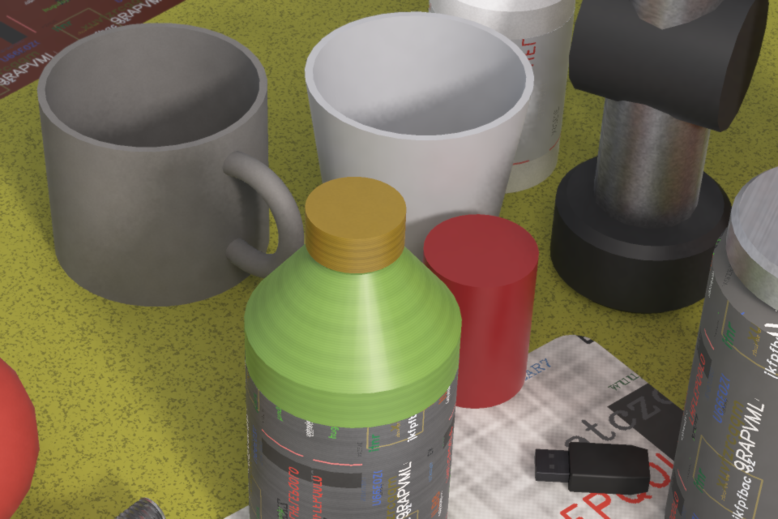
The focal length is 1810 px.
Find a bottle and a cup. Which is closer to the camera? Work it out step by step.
Bottle: at (351, 368), depth ~ 53.7 cm
Cup: at (421, 97), depth ~ 73.4 cm
Comparison: 53.7 < 73.4
Answer: bottle
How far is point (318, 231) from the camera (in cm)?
52.9
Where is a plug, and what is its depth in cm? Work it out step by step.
Pixel: (596, 468)
Edge pixels: (535, 465), (649, 470)
Size in pixels = sqrt((649 - 535)**2 + (470 - 465)**2) = 114 px
True size ~ 4.0 cm
Depth = focal length * true size / size in pixels = 1810 * 4.0 / 114 = 63.5 cm
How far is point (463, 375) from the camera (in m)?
0.667
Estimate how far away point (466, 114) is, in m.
0.731
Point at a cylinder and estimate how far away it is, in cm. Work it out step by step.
Pixel: (487, 301)
Edge pixels: (471, 214), (512, 396)
Size in pixels = sqrt((512 - 471)**2 + (396 - 214)**2) = 187 px
True size ~ 7.1 cm
Depth = focal length * true size / size in pixels = 1810 * 7.1 / 187 = 68.7 cm
